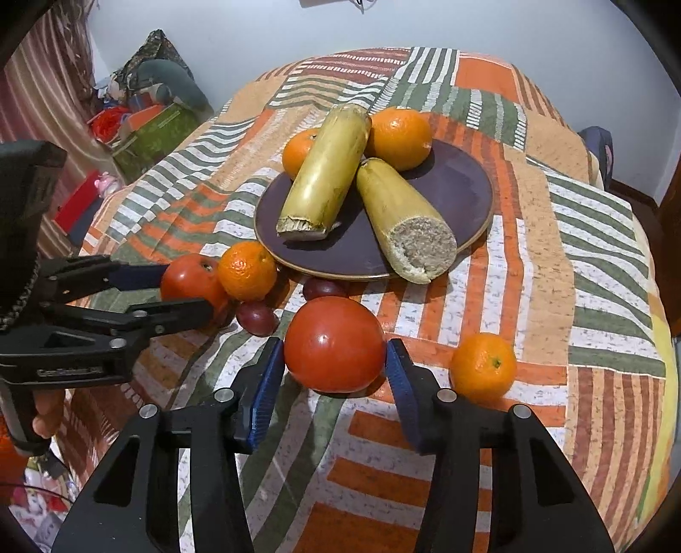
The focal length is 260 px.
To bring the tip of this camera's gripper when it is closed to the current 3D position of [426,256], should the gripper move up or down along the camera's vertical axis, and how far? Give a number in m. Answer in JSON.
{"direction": "up", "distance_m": 0.048}

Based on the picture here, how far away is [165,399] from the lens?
0.129 m

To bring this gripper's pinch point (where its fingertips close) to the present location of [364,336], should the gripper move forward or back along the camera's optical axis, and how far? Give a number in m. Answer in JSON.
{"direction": "back", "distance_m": 0.023}

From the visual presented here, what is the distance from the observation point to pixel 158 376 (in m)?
0.141

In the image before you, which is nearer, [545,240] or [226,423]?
[226,423]

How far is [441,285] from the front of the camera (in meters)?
0.141

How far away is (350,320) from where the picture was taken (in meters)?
0.107

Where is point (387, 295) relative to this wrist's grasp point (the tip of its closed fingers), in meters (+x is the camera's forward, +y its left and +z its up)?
(0.017, -0.030, 0.029)

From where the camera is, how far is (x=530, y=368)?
0.358 ft

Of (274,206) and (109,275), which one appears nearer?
(109,275)

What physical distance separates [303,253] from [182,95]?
1563mm

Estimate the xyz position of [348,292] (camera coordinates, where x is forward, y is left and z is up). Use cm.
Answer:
(15.6, -0.9, -0.6)

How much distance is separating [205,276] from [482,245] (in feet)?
0.582

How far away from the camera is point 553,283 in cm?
11.8

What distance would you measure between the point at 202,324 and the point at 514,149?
0.375 m

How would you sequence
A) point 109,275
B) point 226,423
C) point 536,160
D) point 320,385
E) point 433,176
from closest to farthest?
point 226,423, point 320,385, point 109,275, point 433,176, point 536,160

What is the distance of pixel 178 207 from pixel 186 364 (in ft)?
0.672

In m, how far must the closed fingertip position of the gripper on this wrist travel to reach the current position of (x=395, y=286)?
0.053

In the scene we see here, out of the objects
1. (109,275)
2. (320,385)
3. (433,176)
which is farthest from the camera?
(433,176)

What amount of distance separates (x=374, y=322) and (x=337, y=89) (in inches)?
15.91

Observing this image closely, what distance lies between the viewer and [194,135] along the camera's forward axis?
38.0 cm

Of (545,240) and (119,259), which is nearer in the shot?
(545,240)

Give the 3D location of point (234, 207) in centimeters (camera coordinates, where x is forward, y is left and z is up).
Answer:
(22.7, 9.2, 6.9)

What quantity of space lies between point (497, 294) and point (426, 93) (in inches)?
12.80

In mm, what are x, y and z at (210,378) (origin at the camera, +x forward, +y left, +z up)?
(134, 71, -56)

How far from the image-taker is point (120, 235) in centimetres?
27.2

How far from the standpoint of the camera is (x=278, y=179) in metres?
0.237
